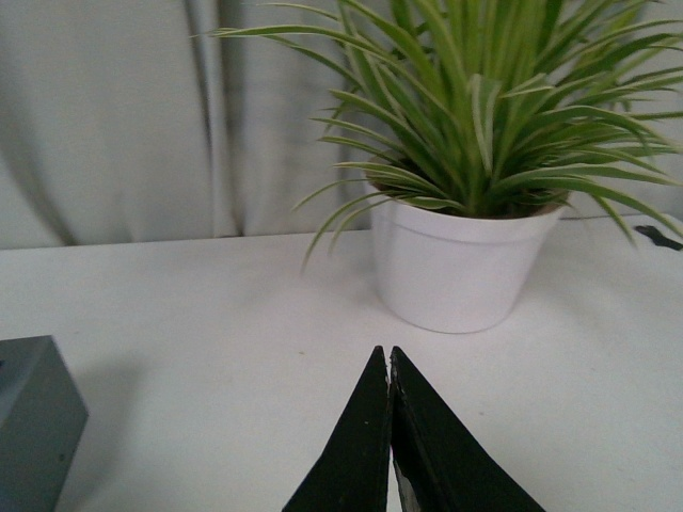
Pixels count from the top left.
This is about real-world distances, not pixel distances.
measured distance the spot at pixel (272,387) to the spot at pixel (294,363):
3.2 cm
the spot at pixel (128,214) vs the spot at pixel (294,363) closest:
the spot at pixel (294,363)
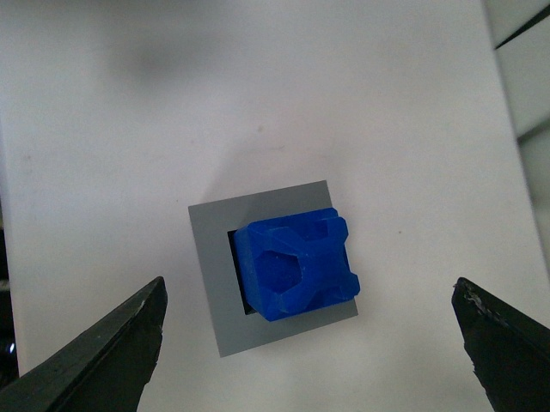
measured distance the spot at pixel (469,304) to the spot at pixel (294,197):
13.4 cm
the spot at pixel (429,251) vs the spot at pixel (290,365) closest:
the spot at pixel (290,365)
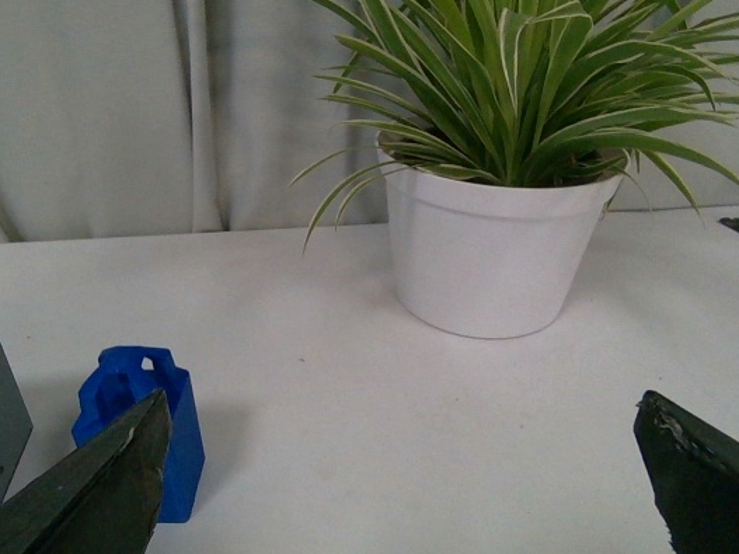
measured distance the spot at pixel (404,522) to the spot at pixel (455,450):
6.0 cm
the spot at pixel (296,550) vs the spot at pixel (455,450) closest:
the spot at pixel (296,550)
